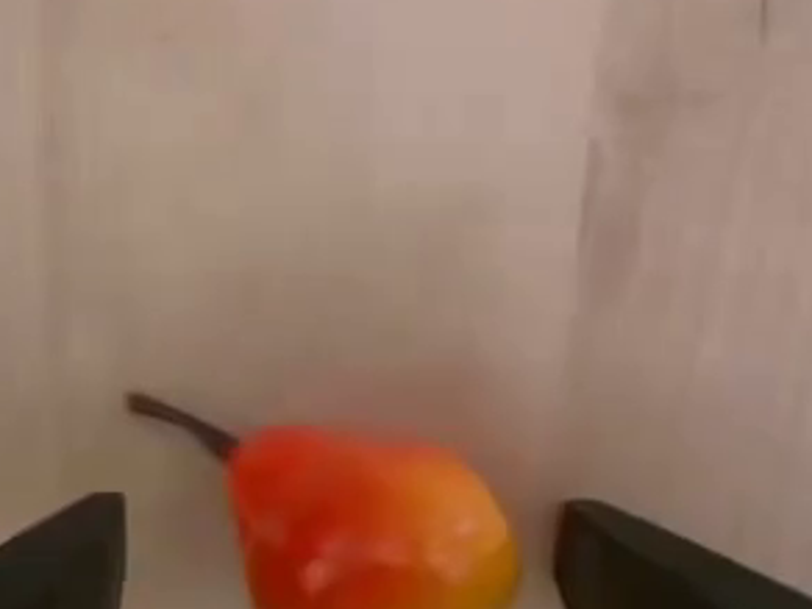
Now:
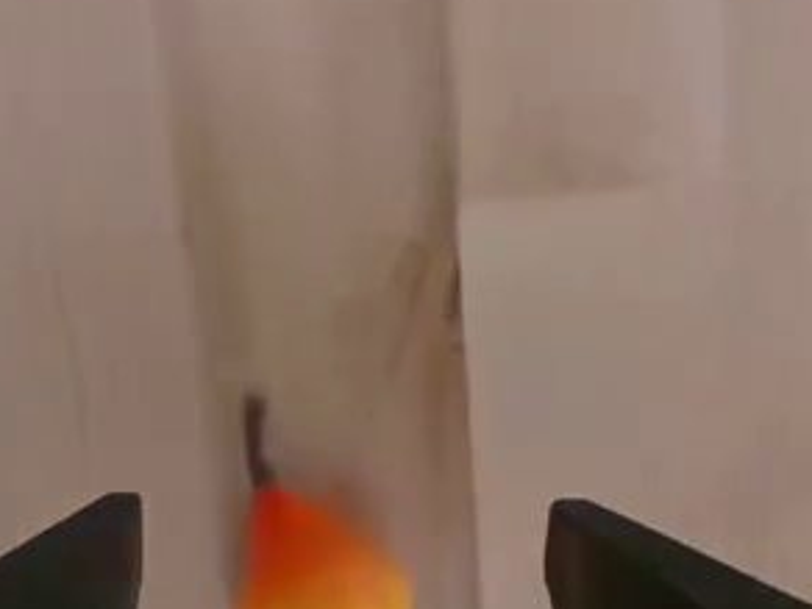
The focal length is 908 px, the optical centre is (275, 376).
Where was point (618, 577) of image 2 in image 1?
on the gripper
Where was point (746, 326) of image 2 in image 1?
out of view
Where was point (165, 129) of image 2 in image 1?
out of view
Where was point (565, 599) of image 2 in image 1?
on the gripper
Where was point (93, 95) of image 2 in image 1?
out of view
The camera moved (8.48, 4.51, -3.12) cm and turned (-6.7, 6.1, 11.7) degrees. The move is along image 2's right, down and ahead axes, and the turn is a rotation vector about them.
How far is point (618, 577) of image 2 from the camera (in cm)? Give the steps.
In image 1: it moves with the camera, so can't triangulate
Estimated depth: about 8.9 cm
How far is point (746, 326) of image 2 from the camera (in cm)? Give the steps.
In image 1: out of view, so can't triangulate
Estimated depth: about 16.0 cm
